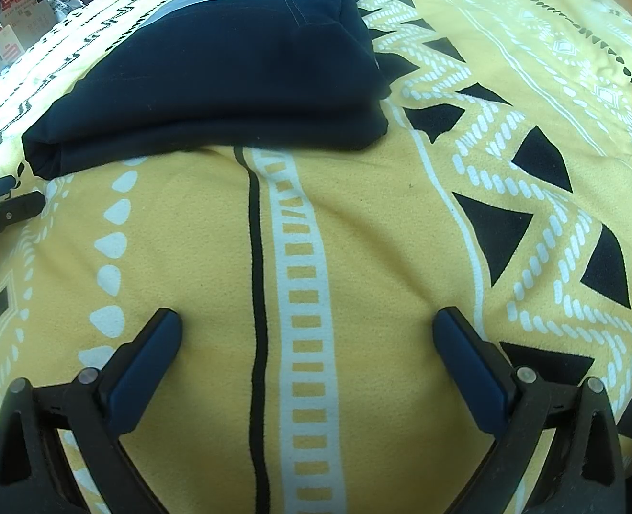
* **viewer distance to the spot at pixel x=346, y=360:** 8.9 centimetres.
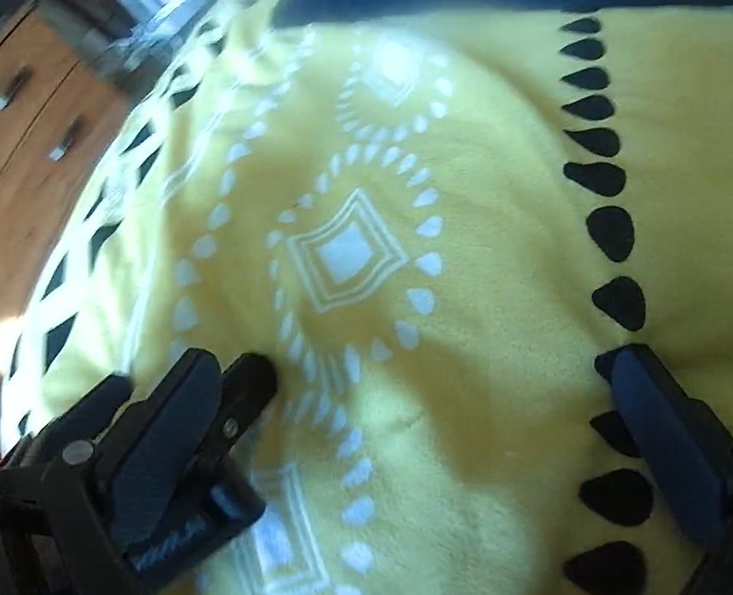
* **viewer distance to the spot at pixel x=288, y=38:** 29.5 centimetres.
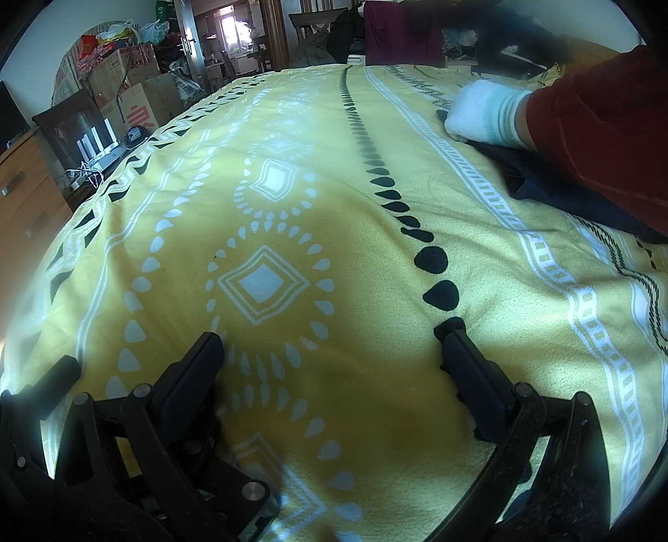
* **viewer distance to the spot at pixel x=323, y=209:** 16.4 centimetres.
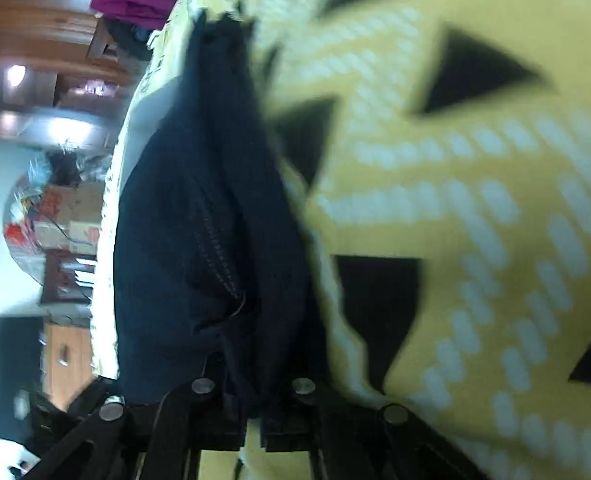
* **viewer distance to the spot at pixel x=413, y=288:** 7.1 centimetres.
